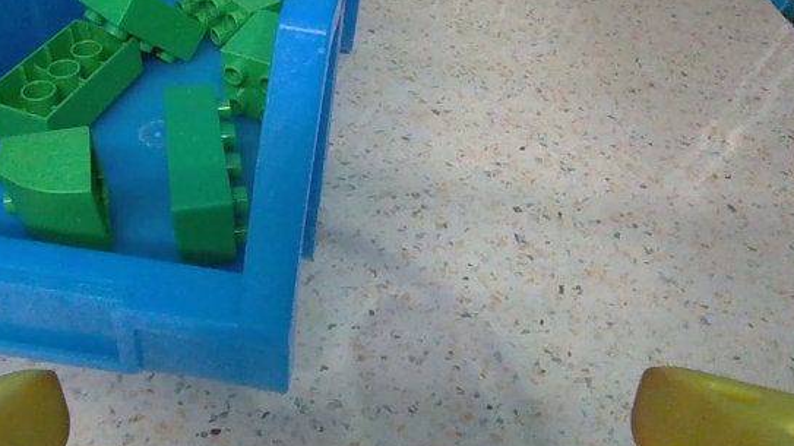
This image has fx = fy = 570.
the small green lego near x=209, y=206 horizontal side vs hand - Left.
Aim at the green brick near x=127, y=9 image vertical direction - Up.
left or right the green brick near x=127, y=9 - Left.
